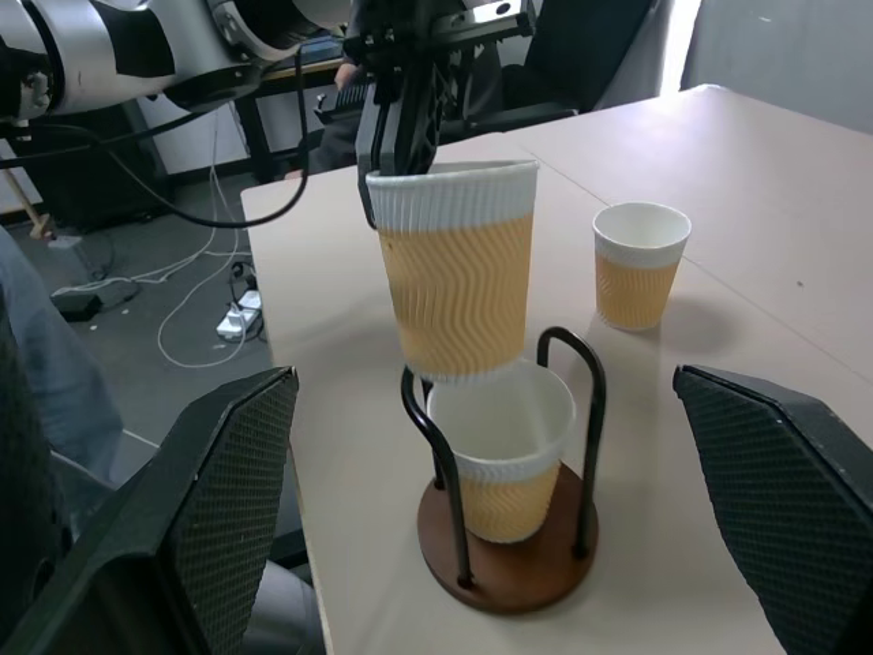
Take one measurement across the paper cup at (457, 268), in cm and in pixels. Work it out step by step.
Real size ~ 5.8 cm
Edge pixels: (388, 278), (529, 258)
Size in the image = sqrt((529 - 388)**2 + (278 - 258)**2) = 142 px
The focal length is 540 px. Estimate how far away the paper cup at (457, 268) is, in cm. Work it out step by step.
Distance from the camera = focal length * real size / size in the image = 540 * 5.8 / 142 = 22.1 cm
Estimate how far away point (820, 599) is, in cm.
6.6
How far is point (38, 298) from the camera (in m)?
0.826
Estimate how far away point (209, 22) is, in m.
0.329
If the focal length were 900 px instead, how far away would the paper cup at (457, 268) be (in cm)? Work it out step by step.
Distance from the camera = focal length * real size / size in the image = 900 * 5.8 / 142 = 36.8 cm
